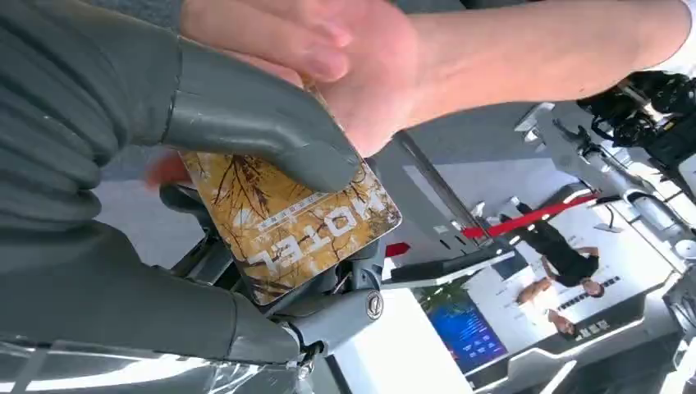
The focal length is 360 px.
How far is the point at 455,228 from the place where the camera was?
1281mm

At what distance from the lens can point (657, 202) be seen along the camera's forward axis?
1.463m
